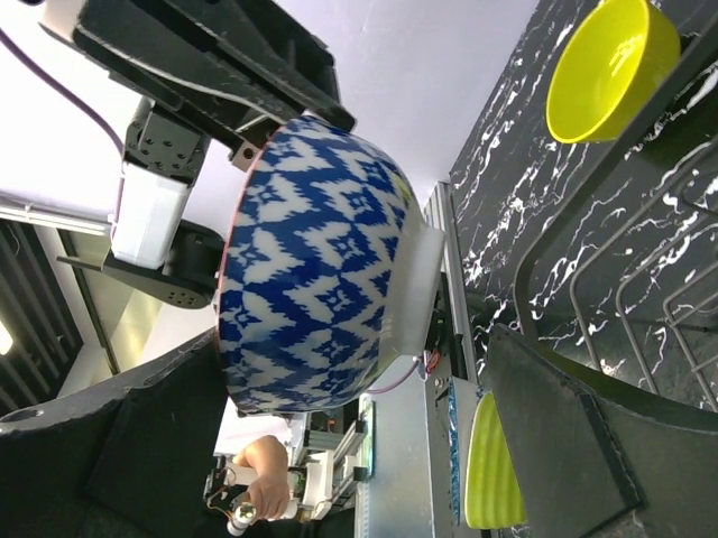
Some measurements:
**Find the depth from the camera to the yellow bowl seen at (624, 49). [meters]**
Approx. 0.365 m.

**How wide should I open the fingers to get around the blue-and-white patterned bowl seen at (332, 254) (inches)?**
Approx. 2.6 in.

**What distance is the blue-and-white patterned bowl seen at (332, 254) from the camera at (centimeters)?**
Approx. 12.6 cm.

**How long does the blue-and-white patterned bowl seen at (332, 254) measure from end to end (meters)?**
Approx. 0.096 m.

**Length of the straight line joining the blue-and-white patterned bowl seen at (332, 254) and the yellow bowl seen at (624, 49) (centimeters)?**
Approx. 37.7 cm.

